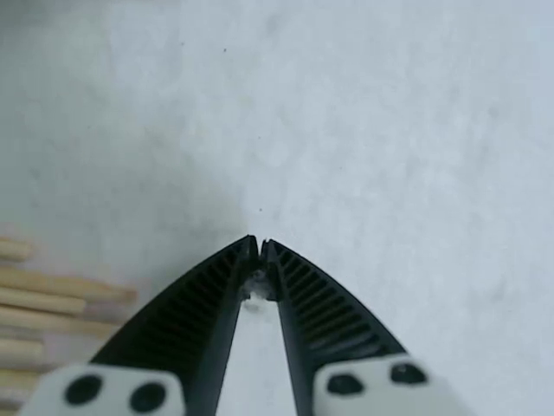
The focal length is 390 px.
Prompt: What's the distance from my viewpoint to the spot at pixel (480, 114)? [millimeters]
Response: 200

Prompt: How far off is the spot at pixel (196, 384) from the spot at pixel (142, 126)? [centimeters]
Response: 11.3

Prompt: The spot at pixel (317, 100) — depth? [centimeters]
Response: 18.1

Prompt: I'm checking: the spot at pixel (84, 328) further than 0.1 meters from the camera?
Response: yep

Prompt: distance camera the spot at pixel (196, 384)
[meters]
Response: 0.084

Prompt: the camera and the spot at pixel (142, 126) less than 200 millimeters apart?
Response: yep

